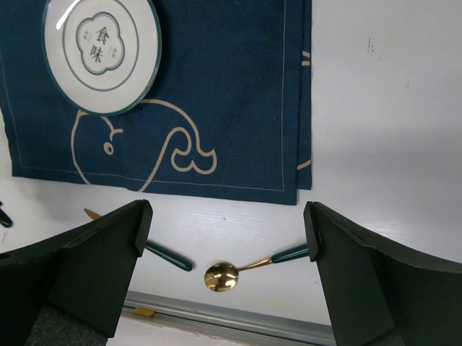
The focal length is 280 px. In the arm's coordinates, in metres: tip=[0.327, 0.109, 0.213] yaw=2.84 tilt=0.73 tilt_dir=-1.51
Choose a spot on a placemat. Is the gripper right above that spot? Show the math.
Placemat: pixel (212, 132)
Going straight down, the gripper lands at: (284, 156)
Offset right in the image ≈ -0.089 m
Offset up in the image ≈ 0.027 m
Image right, in the arm's axes = (cos(yaw), sin(yaw)) = (cos(2.84), sin(2.84)) = (-0.955, 0.297)
Image up, in the arm's axes = (-sin(yaw), cos(yaw)) = (-0.297, -0.955)
Move = offset right × image right + offset up × image up = -0.089 × (-0.955, 0.297) + 0.027 × (-0.297, -0.955) = (0.077, -0.052) m
Target = tip + move = (0.327, 0.109) + (0.077, -0.052) = (0.404, 0.057) m
Length of the move = √(0.077² + (-0.052)²) = 0.093 m
Lined up (within 0.02 m)? 0.093 ≥ 0.02, so no
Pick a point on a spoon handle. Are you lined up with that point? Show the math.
Spoon handle: pixel (300, 251)
Going straight down, the gripper lands at: (284, 156)
Offset right in the image ≈ 0.022 m
Offset up in the image ≈ -0.116 m
Image right, in the arm's axes = (cos(yaw), sin(yaw)) = (cos(2.84), sin(2.84)) = (-0.955, 0.297)
Image up, in the arm's axes = (-sin(yaw), cos(yaw)) = (-0.297, -0.955)
Move = offset right × image right + offset up × image up = 0.022 × (-0.955, 0.297) + (-0.116) × (-0.297, -0.955) = (0.013, 0.117) m
Target = tip + move = (0.327, 0.109) + (0.013, 0.117) = (0.340, 0.226) m
Length of the move = √(0.013² + 0.117²) = 0.118 m
Lined up (within 0.02 m)? 0.118 ≥ 0.02, so no
